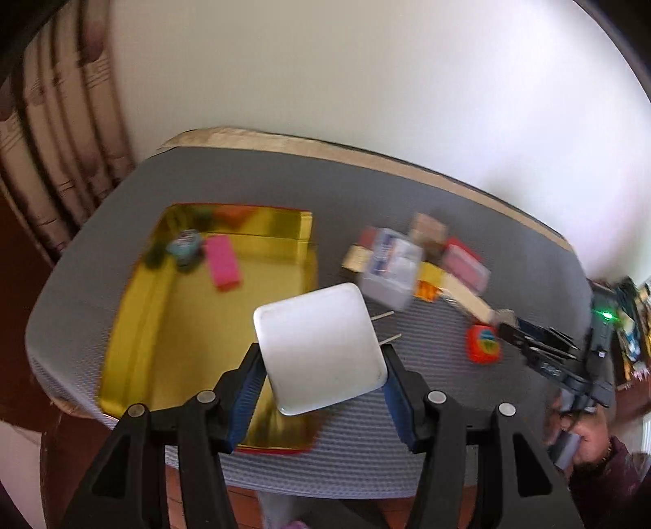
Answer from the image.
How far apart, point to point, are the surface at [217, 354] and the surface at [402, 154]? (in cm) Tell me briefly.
Just about 55.1 cm.
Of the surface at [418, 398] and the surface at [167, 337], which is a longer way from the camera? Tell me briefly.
The more distant is the surface at [167, 337].
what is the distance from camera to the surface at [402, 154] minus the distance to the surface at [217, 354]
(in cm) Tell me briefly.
It's 29.0 cm deeper.
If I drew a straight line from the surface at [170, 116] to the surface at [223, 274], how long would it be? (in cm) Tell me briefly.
It's about 59.4 cm.
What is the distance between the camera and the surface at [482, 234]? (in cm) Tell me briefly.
Somewhere near 40.0 cm.
